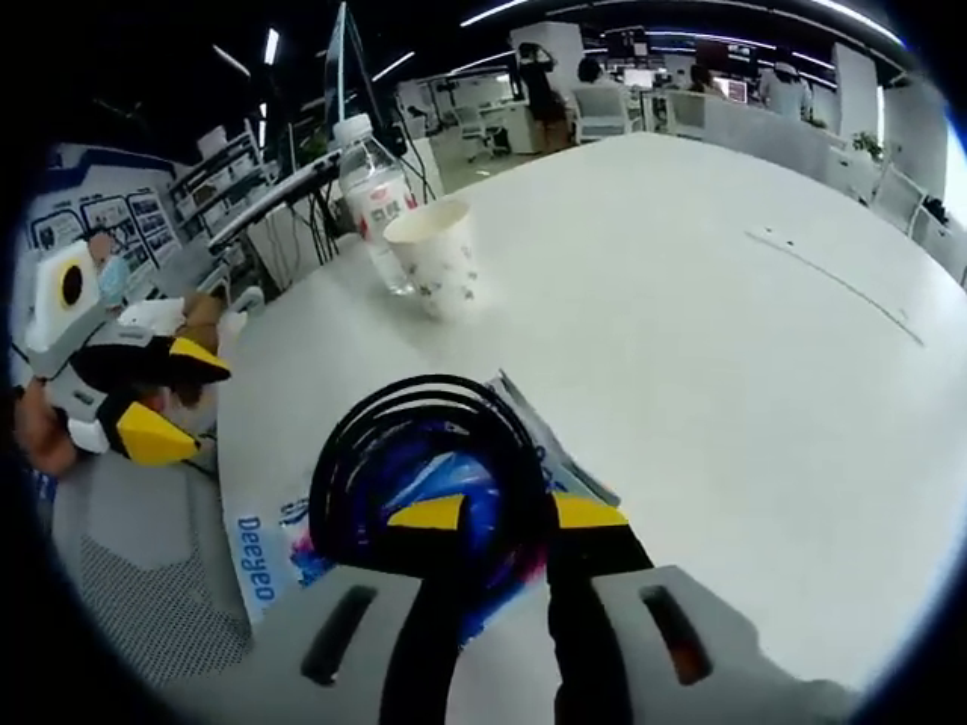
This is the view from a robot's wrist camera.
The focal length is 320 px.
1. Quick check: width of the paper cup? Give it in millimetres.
50
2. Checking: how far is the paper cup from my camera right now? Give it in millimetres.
192
